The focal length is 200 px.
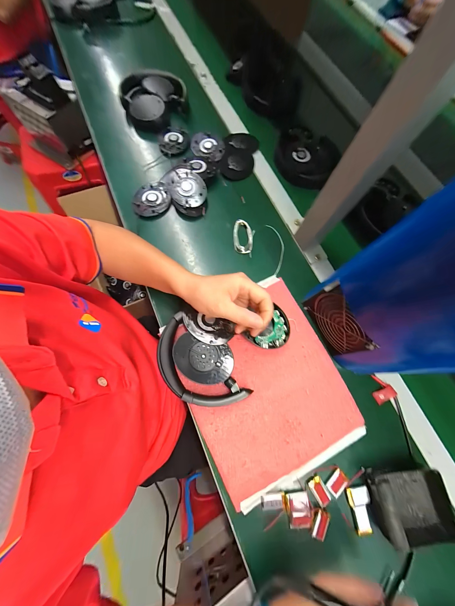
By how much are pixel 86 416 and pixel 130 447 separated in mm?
89

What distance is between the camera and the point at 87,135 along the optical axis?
2.341ft

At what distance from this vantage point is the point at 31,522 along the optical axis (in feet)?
0.51

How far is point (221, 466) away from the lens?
0.926 feet

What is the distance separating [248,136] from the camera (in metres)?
0.46

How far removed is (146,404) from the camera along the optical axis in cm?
32.5

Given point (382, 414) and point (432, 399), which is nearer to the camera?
point (382, 414)

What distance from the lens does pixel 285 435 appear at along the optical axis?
0.30m

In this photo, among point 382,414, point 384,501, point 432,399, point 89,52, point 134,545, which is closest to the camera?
point 384,501

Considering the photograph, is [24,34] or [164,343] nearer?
[164,343]

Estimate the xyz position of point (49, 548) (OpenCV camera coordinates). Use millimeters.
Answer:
(-140, 193, 160)

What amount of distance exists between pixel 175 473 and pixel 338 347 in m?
0.47

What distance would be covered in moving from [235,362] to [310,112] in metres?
1.04

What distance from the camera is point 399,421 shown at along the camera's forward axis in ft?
1.05

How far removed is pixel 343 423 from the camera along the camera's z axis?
309mm

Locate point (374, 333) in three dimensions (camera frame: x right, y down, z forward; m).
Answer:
(0.170, 0.035, 0.235)

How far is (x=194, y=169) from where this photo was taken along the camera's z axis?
41.1 centimetres

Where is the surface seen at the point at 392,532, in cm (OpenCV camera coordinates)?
(20.6, 28.7, 25.4)

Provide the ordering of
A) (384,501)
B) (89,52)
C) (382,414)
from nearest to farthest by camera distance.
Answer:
1. (384,501)
2. (382,414)
3. (89,52)

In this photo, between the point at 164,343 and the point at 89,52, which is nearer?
the point at 164,343

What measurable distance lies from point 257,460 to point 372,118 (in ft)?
1.42

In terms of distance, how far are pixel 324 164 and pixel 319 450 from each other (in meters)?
0.52

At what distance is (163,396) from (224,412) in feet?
0.50
